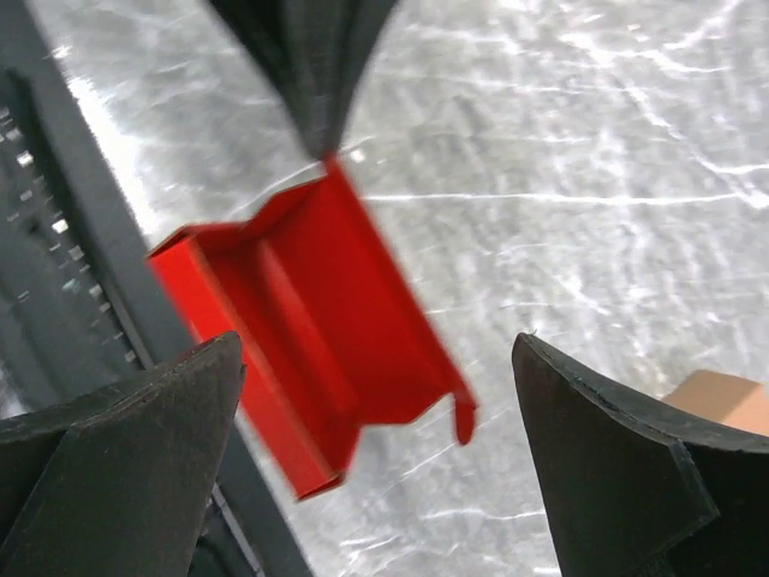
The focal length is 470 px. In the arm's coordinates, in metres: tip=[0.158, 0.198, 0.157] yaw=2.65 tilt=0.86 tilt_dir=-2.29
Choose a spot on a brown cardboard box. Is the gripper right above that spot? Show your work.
Brown cardboard box: pixel (727, 399)
Going straight down, the gripper lands at: (338, 313)
Error right in the picture ≈ 0.273 m
Error up in the picture ≈ -0.069 m
Picture right, in the arm's axes = (cos(yaw), sin(yaw)) = (cos(2.65), sin(2.65)) = (-0.882, 0.472)
Picture up, in the arm's axes = (-sin(yaw), cos(yaw)) = (-0.472, -0.882)
Move = error right · picture right + error up · picture up = 0.273 · (-0.882, 0.472) + (-0.069) · (-0.472, -0.882) = (-0.208, 0.190) m
Target = tip + move = (0.158, 0.198) + (-0.208, 0.190) = (-0.050, 0.388) m
Distance to move = √((-0.208)² + 0.190²) = 0.282 m
Lined up (within 0.02 m)? 0.282 ≥ 0.02, so no
